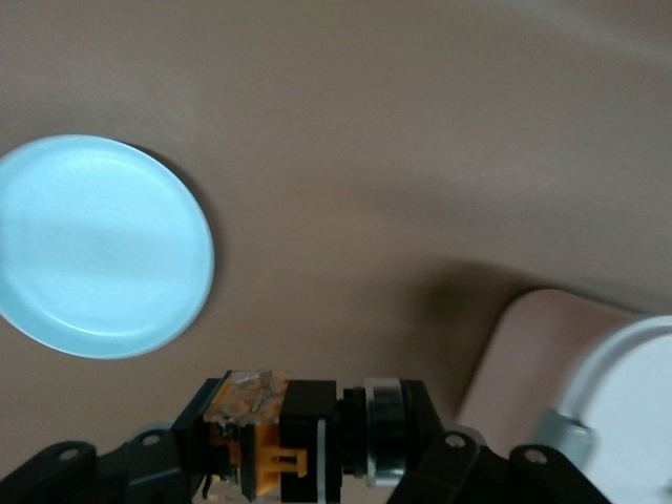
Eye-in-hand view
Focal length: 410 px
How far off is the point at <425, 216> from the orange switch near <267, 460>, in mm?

291 mm.

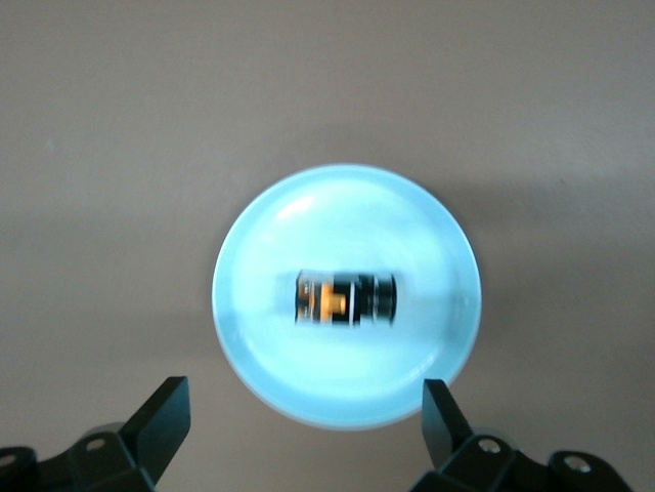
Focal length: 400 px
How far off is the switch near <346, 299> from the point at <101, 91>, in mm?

228 mm.

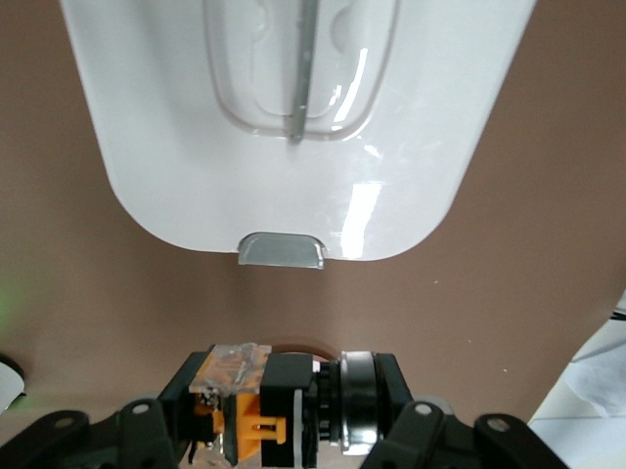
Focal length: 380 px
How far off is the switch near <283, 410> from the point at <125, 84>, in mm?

189 mm.

